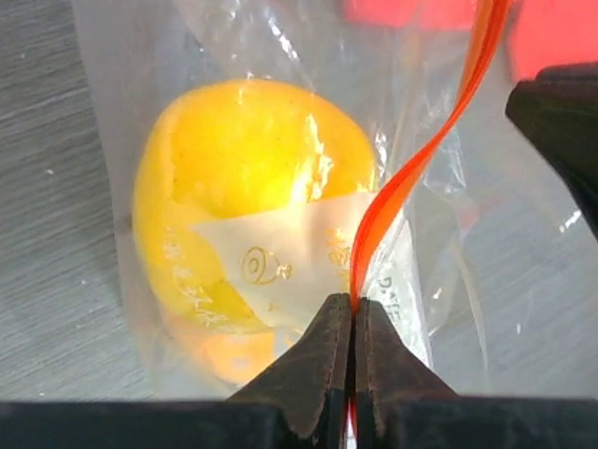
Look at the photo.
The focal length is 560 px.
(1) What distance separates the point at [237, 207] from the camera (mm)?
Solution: 154 millimetres
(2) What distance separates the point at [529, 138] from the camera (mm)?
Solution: 155 millimetres
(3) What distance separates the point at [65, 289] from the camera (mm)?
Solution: 272 millimetres
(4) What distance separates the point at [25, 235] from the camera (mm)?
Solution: 264 millimetres
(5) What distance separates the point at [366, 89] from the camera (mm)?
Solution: 316 millimetres
